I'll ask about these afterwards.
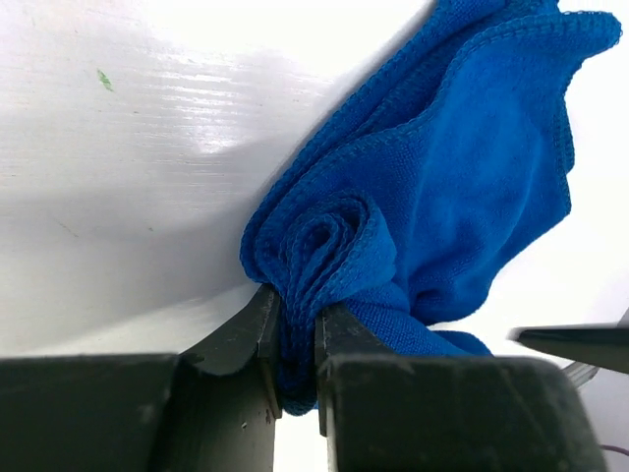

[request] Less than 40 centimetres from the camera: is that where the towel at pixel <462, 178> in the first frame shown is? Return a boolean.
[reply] true
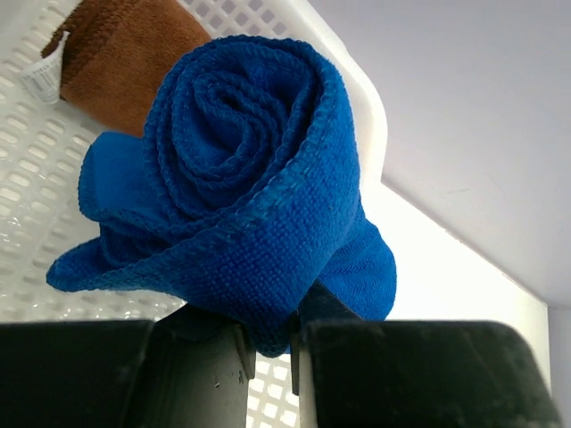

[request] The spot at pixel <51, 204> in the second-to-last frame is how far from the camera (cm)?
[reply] It's roughly 10.3 centimetres from the lens.
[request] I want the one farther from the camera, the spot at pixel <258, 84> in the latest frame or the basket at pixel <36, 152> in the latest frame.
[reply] The basket at pixel <36, 152> in the latest frame is the more distant one.
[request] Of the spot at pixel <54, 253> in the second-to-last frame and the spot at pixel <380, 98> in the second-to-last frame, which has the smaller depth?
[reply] It looks like the spot at pixel <54, 253> in the second-to-last frame is nearer.
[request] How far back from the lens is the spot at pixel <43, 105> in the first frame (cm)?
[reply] The spot at pixel <43, 105> in the first frame sits about 9.1 centimetres away.
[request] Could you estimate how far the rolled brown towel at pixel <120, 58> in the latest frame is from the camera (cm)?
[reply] Somewhere near 19.2 centimetres.
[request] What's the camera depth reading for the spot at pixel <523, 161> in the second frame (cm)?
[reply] The depth is 35.0 centimetres.
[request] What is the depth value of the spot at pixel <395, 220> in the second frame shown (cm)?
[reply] I'd estimate 44.2 centimetres.
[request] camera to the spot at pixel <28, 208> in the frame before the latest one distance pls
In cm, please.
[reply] It's about 10.0 centimetres away.
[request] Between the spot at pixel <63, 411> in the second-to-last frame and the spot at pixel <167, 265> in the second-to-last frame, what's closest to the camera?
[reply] Should be the spot at pixel <63, 411> in the second-to-last frame.
